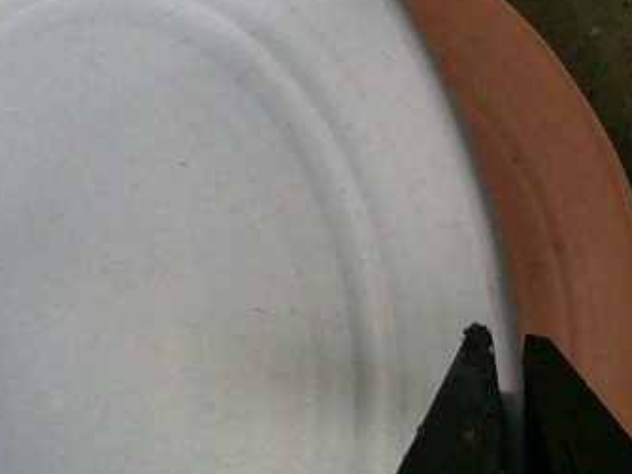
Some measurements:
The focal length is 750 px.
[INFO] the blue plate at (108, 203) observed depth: 6.1 inches
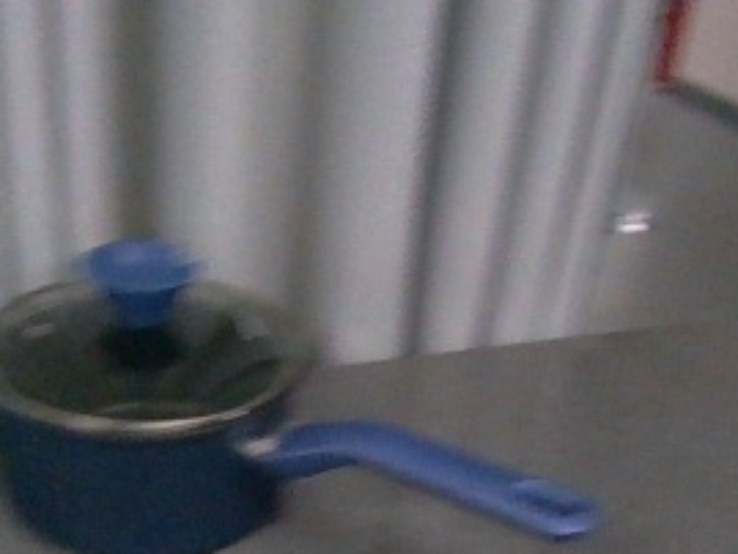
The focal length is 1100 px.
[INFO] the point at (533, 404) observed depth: 30.5 inches
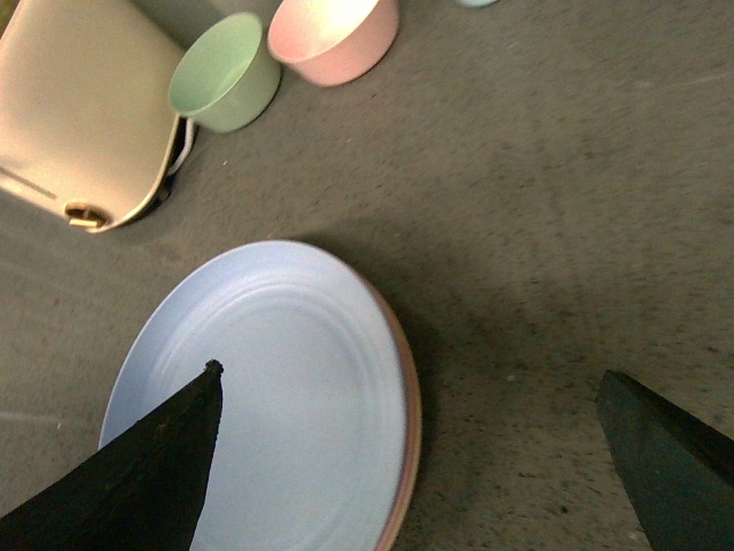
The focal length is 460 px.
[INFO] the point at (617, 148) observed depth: 9.7 inches
